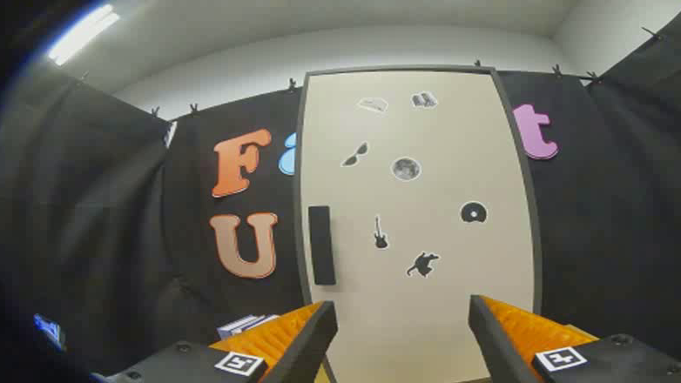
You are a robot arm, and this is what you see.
Tell me which of the tall pale cabinet seen at column 417, row 230 and pixel column 197, row 252 is more distant from the lens. Reply in plain English. Answer: Ranking the tall pale cabinet seen at column 417, row 230 and pixel column 197, row 252 by depth, the farther comes out as pixel column 197, row 252.
Let me know the depth of pixel column 274, row 233. Reply in plain English. Answer: Relative to the camera, pixel column 274, row 233 sits at a depth of 932 mm.
Please give distance of the black vertical handle seen at column 321, row 245 from the tall pale cabinet seen at column 417, row 230. Reply in plain English. Answer: The Euclidean distance from the black vertical handle seen at column 321, row 245 to the tall pale cabinet seen at column 417, row 230 measures 153 mm.
From the camera, how far is the black vertical handle seen at column 321, row 245? Reply in plain English. Answer: Along the camera's viewing axis, the black vertical handle seen at column 321, row 245 is 436 mm out.
